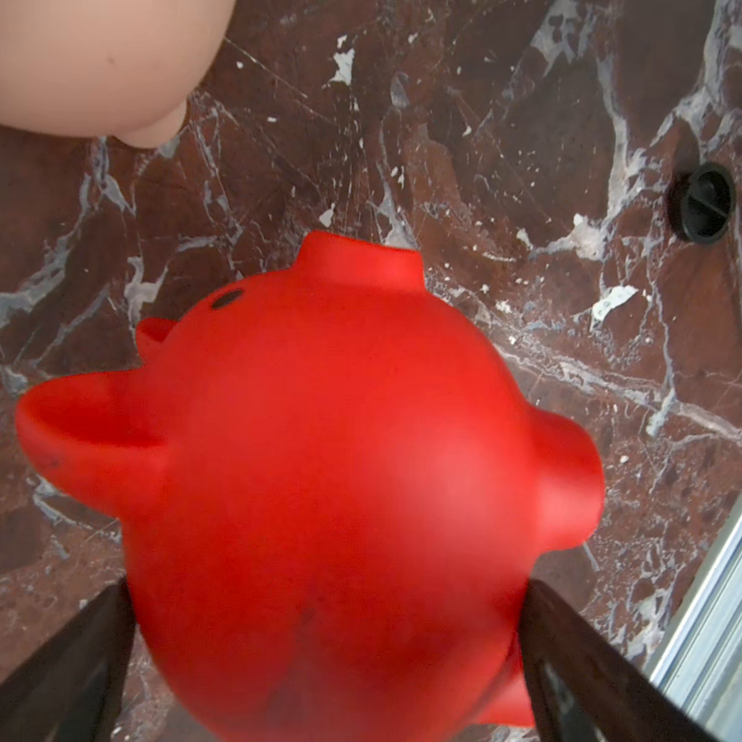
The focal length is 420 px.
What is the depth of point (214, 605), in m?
0.07
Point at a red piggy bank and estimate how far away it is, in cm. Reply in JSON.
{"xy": [336, 480], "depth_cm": 6.7}
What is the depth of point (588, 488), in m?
0.08
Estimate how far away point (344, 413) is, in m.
0.07
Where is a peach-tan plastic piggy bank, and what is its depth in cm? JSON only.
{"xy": [73, 68], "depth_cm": 7.6}
